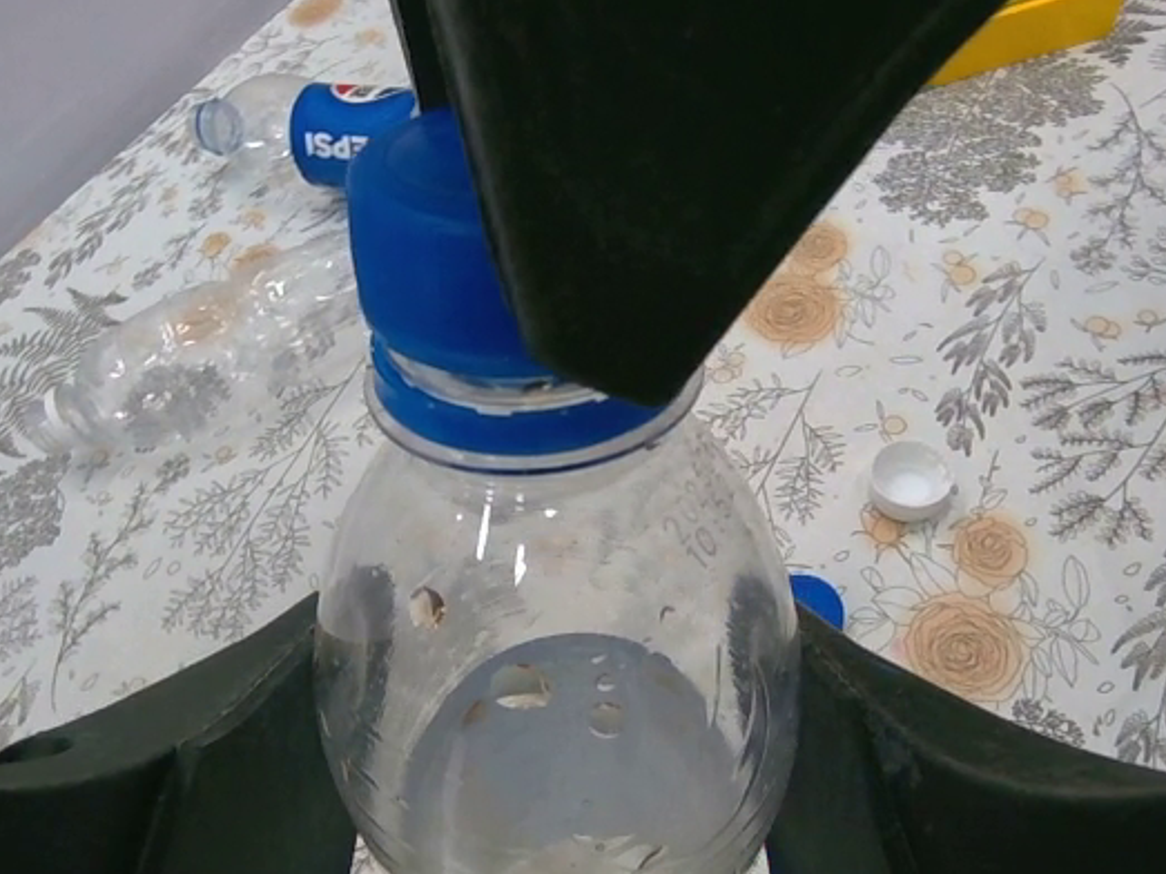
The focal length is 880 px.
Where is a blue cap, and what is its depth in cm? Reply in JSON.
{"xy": [433, 297], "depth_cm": 6.8}
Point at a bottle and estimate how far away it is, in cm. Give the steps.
Location: (273, 119)
Edges: (296, 165), (307, 81)
Span in the image = √((307 - 296)² + (165 - 81)²) = 85 px
Real span ≈ 4.6 cm
Distance = focal length × real span / span in the image = 880 × 4.6 / 85 = 47.6 cm
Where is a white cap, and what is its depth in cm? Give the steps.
Location: (912, 487)
Edges: (870, 481), (953, 481)
Span in the image = 953 - 870 = 83 px
Real span ≈ 3.1 cm
Distance = focal length × real span / span in the image = 880 × 3.1 / 83 = 32.9 cm
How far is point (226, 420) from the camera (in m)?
0.439
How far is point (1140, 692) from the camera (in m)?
0.293
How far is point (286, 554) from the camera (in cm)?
39.1
